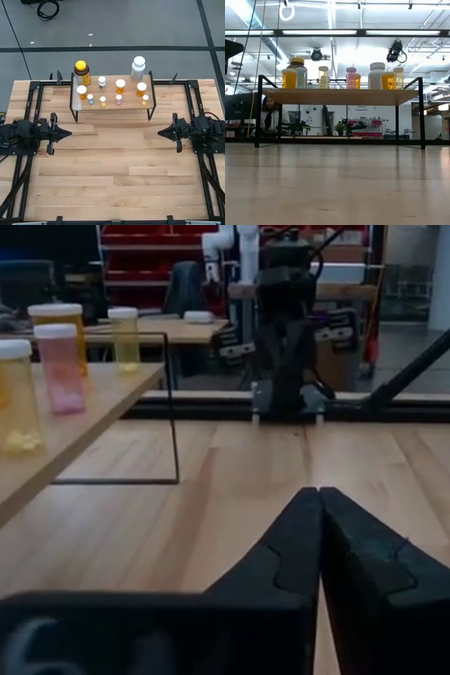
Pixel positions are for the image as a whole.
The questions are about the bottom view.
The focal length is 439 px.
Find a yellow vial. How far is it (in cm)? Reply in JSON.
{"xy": [8, 393], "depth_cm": 23.6}
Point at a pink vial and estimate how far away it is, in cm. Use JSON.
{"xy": [58, 364], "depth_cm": 30.5}
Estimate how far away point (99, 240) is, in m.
4.406
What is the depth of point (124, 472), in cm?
56.5
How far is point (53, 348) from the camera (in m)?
0.299
